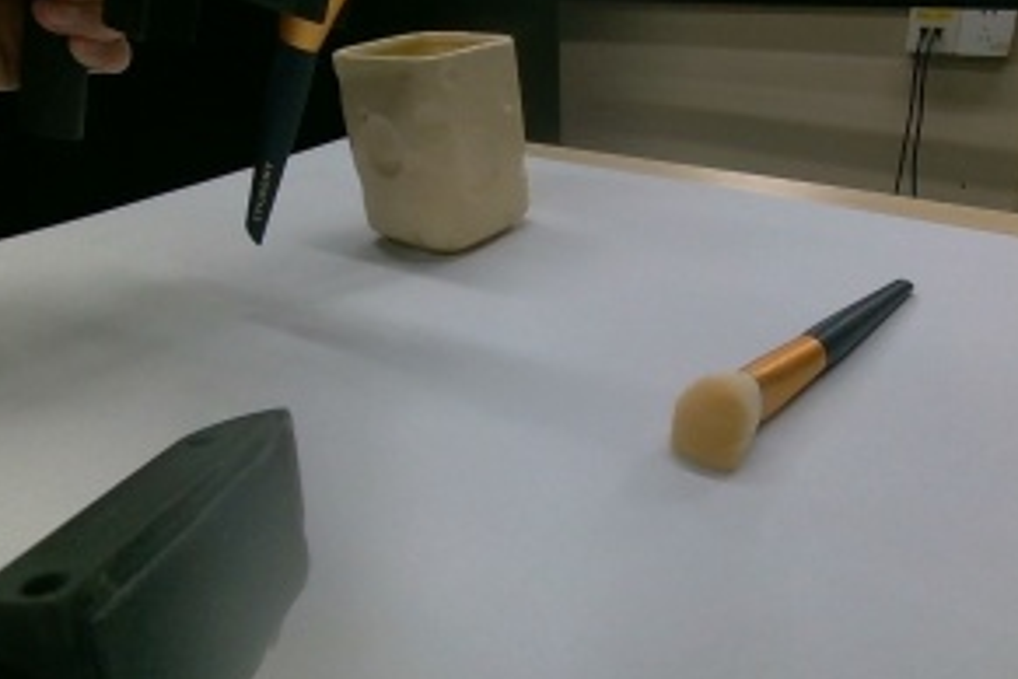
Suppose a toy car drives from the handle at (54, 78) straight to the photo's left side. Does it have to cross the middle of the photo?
No.
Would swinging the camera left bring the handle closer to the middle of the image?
Yes.
